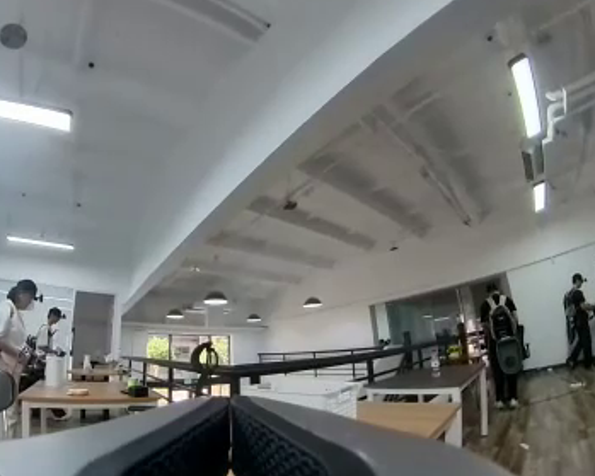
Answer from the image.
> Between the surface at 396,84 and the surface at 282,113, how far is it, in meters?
0.658 m
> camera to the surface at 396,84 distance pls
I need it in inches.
45.7 in
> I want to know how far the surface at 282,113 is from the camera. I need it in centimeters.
151.9 cm
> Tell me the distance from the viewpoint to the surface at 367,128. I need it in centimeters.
315.6 cm
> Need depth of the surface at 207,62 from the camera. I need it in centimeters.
225.2 cm
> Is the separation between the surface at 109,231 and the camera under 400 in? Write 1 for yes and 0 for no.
1
